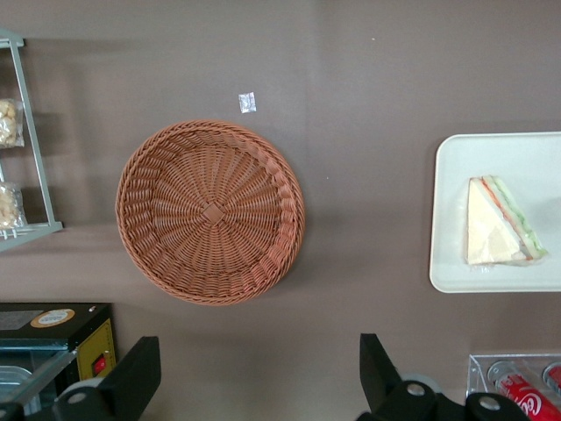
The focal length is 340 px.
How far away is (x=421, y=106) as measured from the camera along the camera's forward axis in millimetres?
533

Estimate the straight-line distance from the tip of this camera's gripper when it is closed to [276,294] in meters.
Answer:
0.449

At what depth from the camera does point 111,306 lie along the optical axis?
62.4 centimetres

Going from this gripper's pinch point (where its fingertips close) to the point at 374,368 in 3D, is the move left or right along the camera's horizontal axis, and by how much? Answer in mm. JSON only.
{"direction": "right", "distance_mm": 45}

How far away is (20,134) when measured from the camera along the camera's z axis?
542 millimetres

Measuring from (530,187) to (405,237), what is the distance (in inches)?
8.41

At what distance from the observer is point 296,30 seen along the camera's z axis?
1.707 ft

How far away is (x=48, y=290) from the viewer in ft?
2.048

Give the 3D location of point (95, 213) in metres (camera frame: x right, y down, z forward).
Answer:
(-0.327, -0.004, 0.591)

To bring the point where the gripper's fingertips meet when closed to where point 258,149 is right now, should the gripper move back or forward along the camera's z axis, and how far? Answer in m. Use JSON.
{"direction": "forward", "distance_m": 0.347}

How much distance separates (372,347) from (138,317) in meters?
0.596

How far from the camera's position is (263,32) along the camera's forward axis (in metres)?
0.523

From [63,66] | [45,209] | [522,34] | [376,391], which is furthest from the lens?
[45,209]

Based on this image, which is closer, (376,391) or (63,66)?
(376,391)

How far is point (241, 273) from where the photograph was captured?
0.581 meters

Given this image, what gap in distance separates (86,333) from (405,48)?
0.673 meters

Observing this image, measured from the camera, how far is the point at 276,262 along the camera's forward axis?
546 millimetres

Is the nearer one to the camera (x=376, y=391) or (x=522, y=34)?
(x=376, y=391)

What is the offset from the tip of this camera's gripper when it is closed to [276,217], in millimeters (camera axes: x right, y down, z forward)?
(1, -50, 399)

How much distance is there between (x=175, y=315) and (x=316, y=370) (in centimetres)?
27.9

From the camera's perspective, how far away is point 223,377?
64.2cm

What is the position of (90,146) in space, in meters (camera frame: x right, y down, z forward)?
(-0.324, -0.116, 0.569)

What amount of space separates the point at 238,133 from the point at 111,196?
261mm

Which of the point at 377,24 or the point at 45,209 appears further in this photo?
the point at 45,209

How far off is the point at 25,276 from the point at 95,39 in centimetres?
43.7

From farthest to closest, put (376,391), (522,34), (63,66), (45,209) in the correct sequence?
1. (45,209)
2. (63,66)
3. (522,34)
4. (376,391)

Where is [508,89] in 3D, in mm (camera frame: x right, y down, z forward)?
(349, -195, 523)
